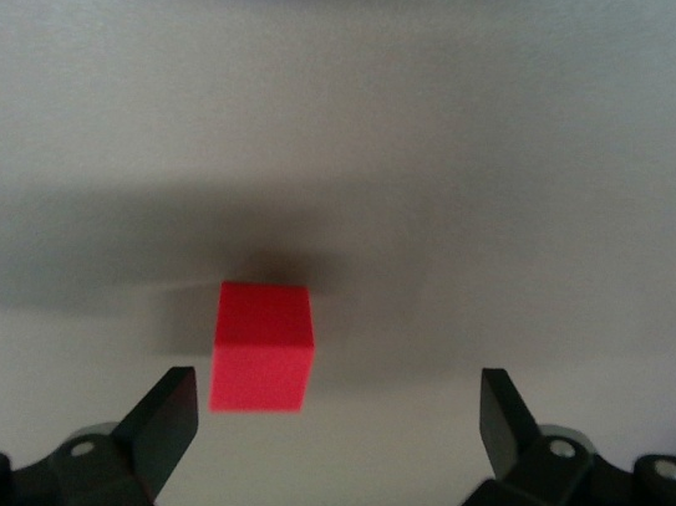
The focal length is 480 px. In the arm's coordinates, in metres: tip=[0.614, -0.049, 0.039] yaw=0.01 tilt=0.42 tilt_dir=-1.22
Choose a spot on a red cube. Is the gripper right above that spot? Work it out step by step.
Red cube: at (263, 346)
Going straight down, the gripper lands at: (328, 312)
Gap right in the picture ≈ -0.024 m
Gap up in the picture ≈ 0.016 m (measured in the arm's xy plane; from this camera angle, the point appears below the landing spot)
Picture right, in the arm's axes = (cos(yaw), sin(yaw)) = (cos(0.01), sin(0.01)) = (1.000, 0.010)
Picture up, in the arm's axes = (-sin(yaw), cos(yaw)) = (-0.010, 1.000)
Move = gap right * picture right + gap up * picture up = -0.024 * (1.000, 0.010) + 0.016 * (-0.010, 1.000) = (-0.024, 0.016) m
New position = tip + move = (0.614, -0.049) + (-0.024, 0.016) = (0.590, -0.033) m
Distance to move = sqrt((-0.024)^2 + 0.016^2) = 0.029 m
Lined up (within 0.02 m)? 0.029 >= 0.02, so no
